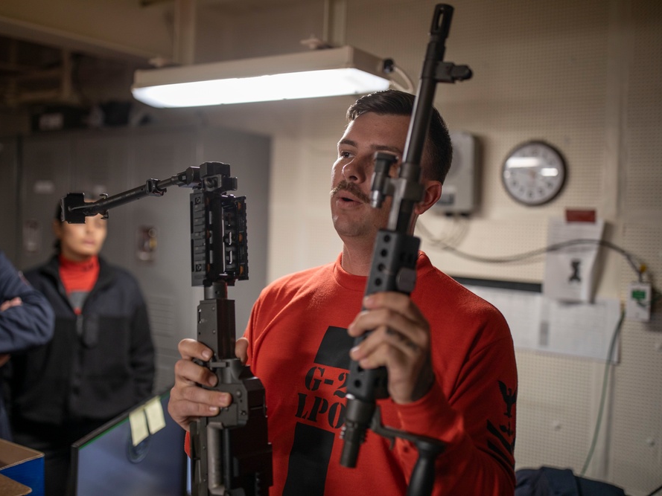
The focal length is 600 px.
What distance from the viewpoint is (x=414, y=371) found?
869 mm

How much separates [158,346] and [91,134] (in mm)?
1464

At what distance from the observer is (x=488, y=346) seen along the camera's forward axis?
3.96 feet

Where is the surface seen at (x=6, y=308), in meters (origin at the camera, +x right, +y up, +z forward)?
(-1.33, -0.25, 2.43)

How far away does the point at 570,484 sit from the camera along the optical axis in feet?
7.14

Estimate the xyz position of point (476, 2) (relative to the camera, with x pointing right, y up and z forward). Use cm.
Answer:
(74, 124, 304)

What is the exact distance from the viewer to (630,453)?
270 centimetres

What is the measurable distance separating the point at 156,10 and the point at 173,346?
1870mm

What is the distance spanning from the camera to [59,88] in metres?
4.50

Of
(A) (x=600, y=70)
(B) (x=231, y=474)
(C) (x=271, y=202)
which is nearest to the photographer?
(B) (x=231, y=474)

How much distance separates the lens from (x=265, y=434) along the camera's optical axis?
112 centimetres

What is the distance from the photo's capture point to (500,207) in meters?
2.99

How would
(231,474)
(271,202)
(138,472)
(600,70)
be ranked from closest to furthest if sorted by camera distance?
(231,474)
(138,472)
(600,70)
(271,202)

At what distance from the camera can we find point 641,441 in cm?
268

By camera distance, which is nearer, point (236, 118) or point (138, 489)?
point (138, 489)

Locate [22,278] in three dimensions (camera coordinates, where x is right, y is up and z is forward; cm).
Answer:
(-142, -14, 274)

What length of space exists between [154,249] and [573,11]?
2.56 metres

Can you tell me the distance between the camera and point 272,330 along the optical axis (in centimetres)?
144

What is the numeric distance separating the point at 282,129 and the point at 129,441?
2.22 metres

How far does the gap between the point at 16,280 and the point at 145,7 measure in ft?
4.90

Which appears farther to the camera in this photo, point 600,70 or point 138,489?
point 600,70

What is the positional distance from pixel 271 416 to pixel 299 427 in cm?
8
